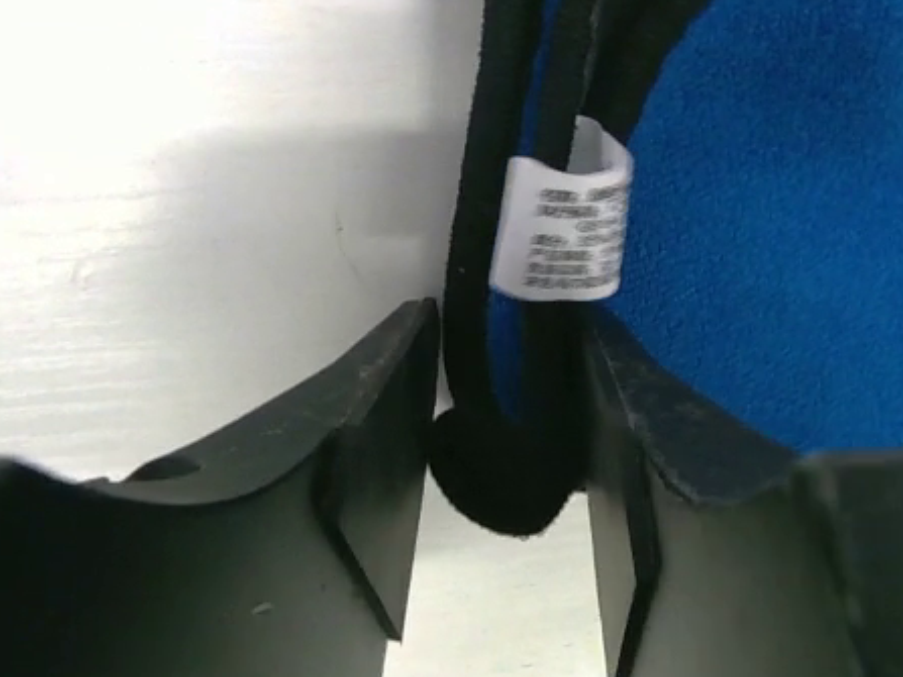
Prompt: How far am I from the blue towel at pixel (893, 140), measured at the fingertips?
Response: The blue towel at pixel (893, 140) sits 0.077 metres from the gripper's fingertips.

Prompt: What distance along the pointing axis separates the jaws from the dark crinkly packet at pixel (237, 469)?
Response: The camera can't see the dark crinkly packet from here.

